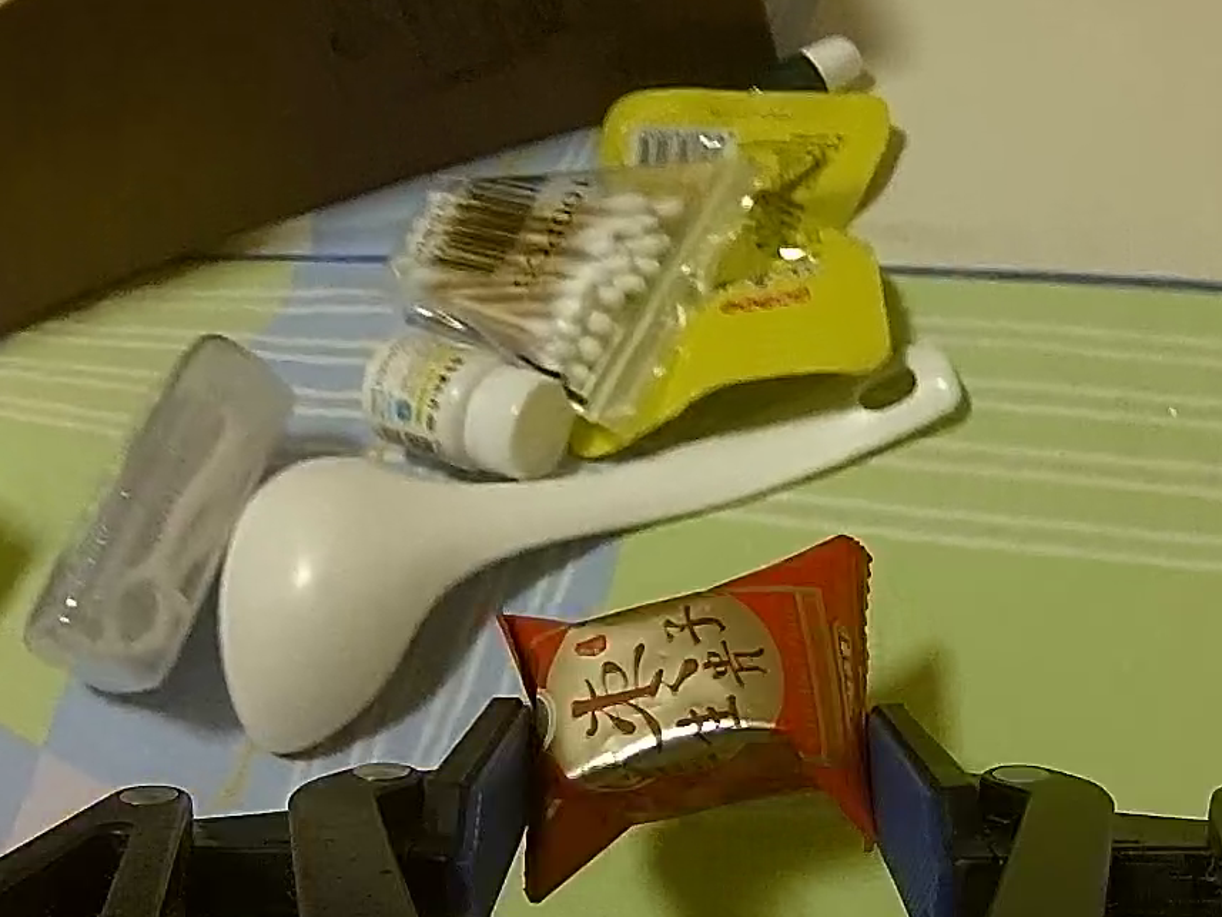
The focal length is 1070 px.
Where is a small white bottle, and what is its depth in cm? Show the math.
Position in the image: (452, 402)
Edges: (446, 462), (488, 351)
Span in the image = sqrt((488 - 446)^2 + (462 - 351)^2) = 119 px
Real span ≈ 2.7 cm
Depth = focal length * real span / span in the image = 1070 * 2.7 / 119 = 24.3 cm
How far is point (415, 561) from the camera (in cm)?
22.4
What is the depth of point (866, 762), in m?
0.13
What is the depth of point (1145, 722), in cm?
18.7
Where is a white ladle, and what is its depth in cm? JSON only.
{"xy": [341, 556], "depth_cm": 22.1}
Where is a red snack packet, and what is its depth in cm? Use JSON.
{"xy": [729, 692], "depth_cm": 13.3}
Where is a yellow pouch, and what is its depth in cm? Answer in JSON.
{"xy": [800, 285], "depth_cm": 24.2}
